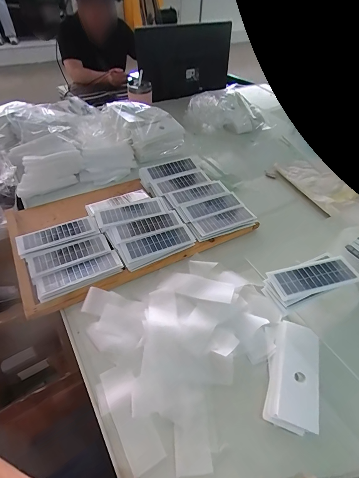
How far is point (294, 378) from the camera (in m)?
0.391
